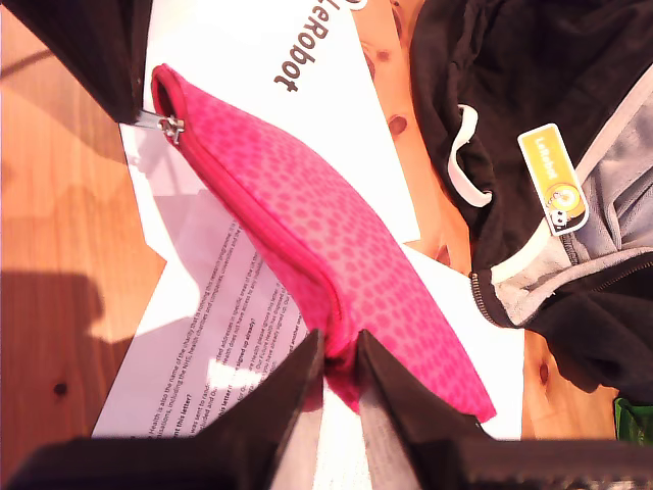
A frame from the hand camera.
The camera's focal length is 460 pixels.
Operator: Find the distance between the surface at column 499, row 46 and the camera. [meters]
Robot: about 0.445 m
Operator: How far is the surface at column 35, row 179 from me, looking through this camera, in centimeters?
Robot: about 25.9 cm
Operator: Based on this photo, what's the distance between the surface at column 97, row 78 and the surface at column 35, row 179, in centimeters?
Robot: about 9.4 cm
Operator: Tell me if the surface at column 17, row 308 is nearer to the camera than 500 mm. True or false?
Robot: true
